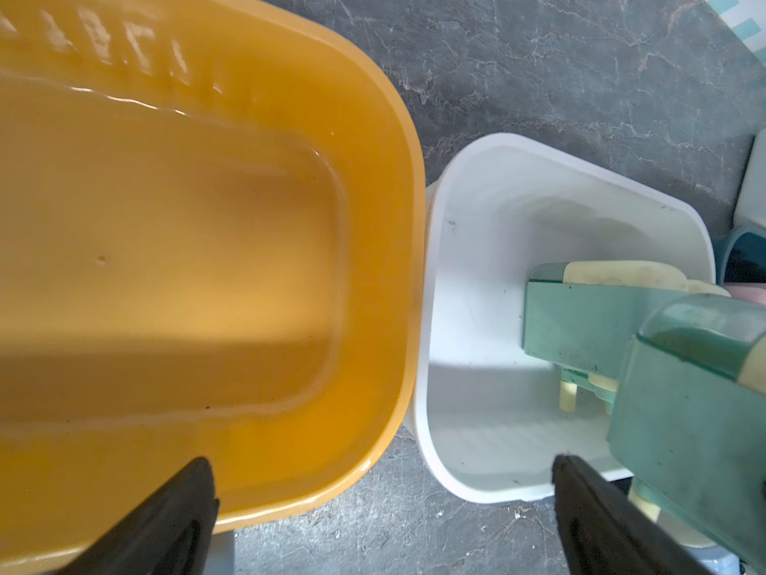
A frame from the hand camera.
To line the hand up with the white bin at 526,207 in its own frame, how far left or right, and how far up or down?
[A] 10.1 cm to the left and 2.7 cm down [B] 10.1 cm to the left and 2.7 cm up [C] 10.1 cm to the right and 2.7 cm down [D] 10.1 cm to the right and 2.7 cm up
D
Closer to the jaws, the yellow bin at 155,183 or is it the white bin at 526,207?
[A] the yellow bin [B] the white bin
A
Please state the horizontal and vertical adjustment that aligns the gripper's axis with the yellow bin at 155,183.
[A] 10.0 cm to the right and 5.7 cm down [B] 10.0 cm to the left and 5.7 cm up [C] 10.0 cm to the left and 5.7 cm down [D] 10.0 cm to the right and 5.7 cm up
B
